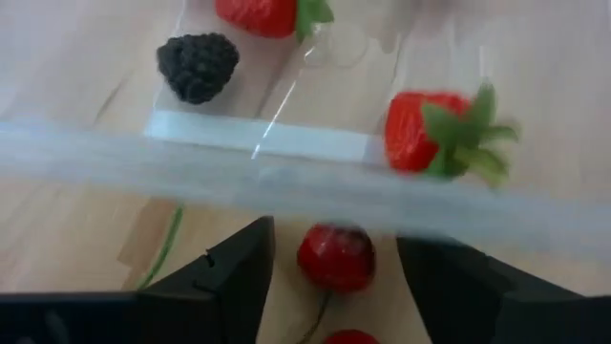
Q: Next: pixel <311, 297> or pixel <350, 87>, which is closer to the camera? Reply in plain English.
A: Closer: pixel <311, 297>
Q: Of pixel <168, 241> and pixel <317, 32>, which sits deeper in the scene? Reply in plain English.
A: Pixel <317, 32> sits farther back.
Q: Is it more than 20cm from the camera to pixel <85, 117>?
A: no
